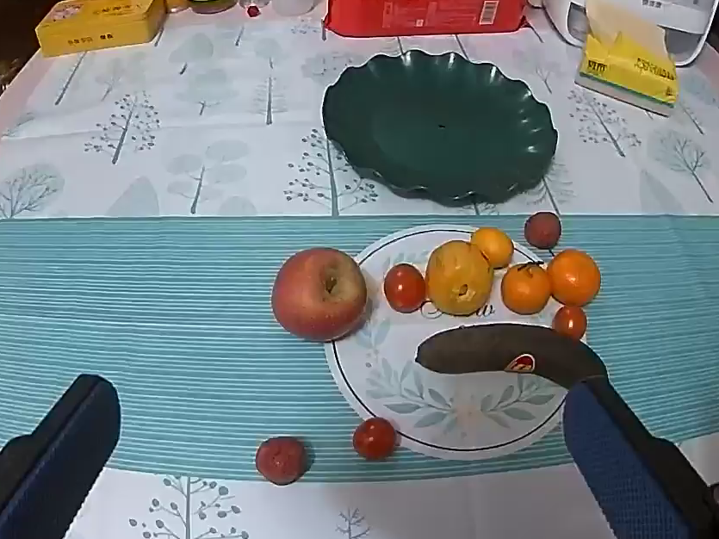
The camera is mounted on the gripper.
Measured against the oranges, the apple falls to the left in the image.
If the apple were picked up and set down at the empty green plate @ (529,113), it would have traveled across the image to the right.
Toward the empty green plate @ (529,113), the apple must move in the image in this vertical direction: up.
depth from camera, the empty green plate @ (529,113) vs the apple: farther
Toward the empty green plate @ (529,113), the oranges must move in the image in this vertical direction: up.
